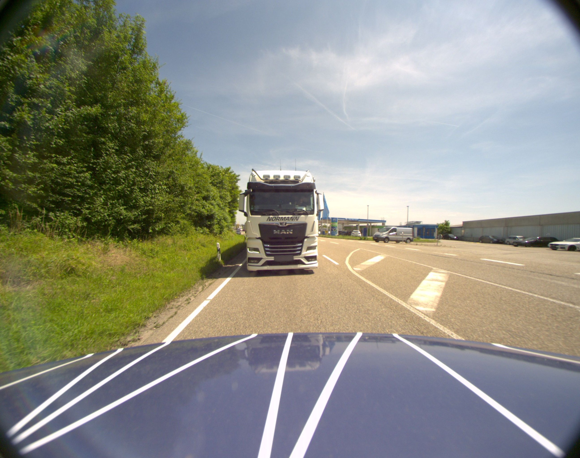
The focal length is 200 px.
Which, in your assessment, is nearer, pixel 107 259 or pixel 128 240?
pixel 107 259

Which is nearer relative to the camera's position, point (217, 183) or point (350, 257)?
point (350, 257)

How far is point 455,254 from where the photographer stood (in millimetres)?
11270

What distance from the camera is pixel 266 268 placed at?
21.6 feet

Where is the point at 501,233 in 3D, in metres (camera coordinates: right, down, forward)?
(38.59, 0.35, 37.38)

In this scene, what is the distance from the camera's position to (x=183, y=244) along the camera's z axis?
1238cm

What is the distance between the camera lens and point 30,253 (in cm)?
484

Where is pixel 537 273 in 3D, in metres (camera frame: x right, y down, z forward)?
(7.88, 1.33, 6.51)

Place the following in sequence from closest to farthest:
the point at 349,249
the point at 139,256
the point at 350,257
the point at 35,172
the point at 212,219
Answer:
the point at 35,172
the point at 139,256
the point at 350,257
the point at 349,249
the point at 212,219

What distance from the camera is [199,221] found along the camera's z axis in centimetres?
1940

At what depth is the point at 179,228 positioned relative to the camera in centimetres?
1390

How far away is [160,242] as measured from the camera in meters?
10.2

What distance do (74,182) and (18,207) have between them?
4.76ft

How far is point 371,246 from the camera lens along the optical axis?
16969 millimetres

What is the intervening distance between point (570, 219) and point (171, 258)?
147ft

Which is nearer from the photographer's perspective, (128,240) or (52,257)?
(52,257)

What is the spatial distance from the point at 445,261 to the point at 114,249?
13653 millimetres

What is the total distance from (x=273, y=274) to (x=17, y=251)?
6422 millimetres

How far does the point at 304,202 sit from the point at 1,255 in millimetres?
8324

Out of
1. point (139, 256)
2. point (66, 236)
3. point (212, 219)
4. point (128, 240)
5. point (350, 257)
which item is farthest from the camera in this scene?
point (212, 219)

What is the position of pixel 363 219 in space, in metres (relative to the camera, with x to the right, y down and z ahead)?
(22.83, -3.62, 64.24)

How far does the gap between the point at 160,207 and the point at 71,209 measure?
3554mm

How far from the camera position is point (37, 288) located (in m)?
4.36
